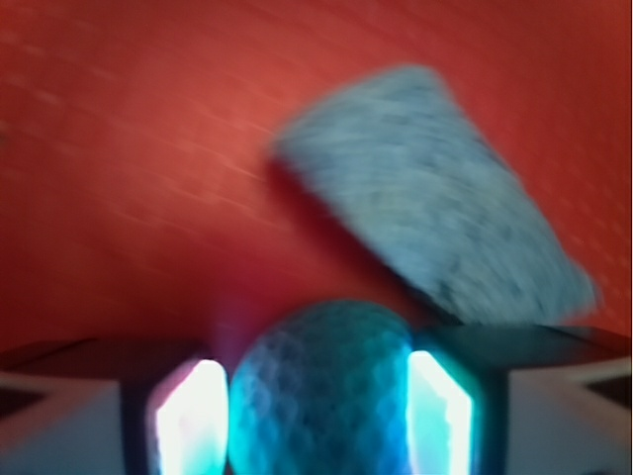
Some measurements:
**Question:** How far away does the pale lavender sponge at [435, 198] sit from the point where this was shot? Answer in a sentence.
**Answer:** The pale lavender sponge at [435, 198] has a depth from the camera of 7 cm.

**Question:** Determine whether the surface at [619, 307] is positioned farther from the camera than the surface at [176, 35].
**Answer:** Yes.

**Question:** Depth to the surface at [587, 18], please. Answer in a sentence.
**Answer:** The camera depth at the surface at [587, 18] is 9 cm.

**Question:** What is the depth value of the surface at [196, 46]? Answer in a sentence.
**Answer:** The surface at [196, 46] has a depth from the camera of 7 cm.

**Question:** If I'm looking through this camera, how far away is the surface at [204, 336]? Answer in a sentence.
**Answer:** Measured from the camera, the surface at [204, 336] is 7 cm away.

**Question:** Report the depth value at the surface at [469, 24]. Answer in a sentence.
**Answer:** The distance from the camera to the surface at [469, 24] is 8 cm.

